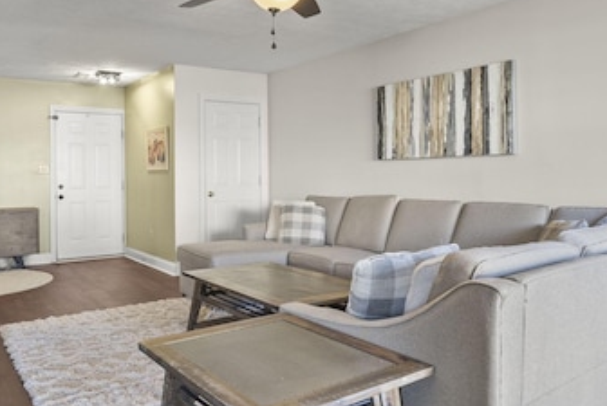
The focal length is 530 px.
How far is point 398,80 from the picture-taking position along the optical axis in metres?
4.68

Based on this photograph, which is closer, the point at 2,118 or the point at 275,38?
the point at 275,38

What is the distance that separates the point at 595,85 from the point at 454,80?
104 cm

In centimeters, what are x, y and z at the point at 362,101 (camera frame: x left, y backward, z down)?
(-55, -507, -99)

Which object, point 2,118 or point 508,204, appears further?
point 2,118

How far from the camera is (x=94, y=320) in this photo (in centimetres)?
396

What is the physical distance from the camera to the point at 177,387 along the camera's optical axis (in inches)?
60.5

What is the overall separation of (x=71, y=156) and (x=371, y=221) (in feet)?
13.9

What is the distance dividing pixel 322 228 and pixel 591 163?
229cm

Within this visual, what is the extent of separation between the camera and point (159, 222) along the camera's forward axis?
609cm

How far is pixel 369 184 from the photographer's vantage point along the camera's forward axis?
16.6 feet

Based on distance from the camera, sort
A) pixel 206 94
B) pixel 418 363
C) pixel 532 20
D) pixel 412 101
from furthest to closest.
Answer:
1. pixel 206 94
2. pixel 412 101
3. pixel 532 20
4. pixel 418 363

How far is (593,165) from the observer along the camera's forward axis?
346 cm

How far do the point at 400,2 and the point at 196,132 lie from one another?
2.82 metres

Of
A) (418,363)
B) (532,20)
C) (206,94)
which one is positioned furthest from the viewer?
(206,94)

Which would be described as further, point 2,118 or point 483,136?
point 2,118

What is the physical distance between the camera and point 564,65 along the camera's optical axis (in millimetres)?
3563

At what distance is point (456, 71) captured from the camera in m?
4.20

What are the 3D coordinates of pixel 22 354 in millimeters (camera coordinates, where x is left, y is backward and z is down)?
(1752, -3218, 937)

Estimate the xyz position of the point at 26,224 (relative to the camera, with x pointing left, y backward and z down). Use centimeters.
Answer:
(326, -598, 25)

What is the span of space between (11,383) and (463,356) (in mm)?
2548

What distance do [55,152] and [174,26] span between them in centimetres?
334

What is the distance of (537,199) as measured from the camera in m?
3.77
